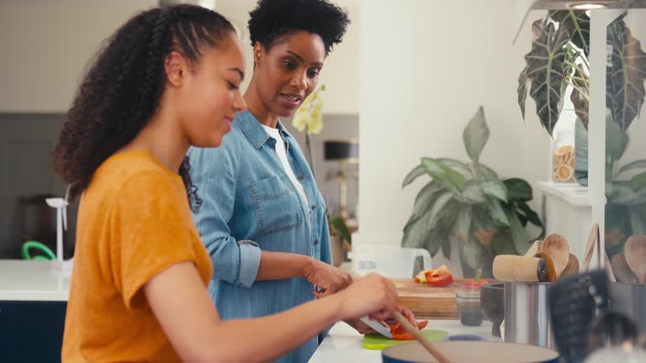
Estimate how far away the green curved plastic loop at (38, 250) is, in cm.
480.5
